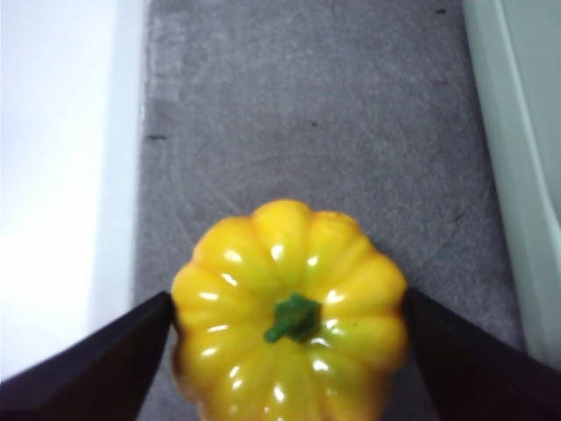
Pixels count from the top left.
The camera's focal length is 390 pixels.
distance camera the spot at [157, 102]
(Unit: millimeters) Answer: 194 millimeters
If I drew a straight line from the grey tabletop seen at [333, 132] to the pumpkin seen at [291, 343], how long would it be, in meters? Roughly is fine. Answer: 0.11 meters
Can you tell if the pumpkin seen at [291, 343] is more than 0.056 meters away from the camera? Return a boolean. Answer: true
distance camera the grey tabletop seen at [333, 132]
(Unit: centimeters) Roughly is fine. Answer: 19 centimeters
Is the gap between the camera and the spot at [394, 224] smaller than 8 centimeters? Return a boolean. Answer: false
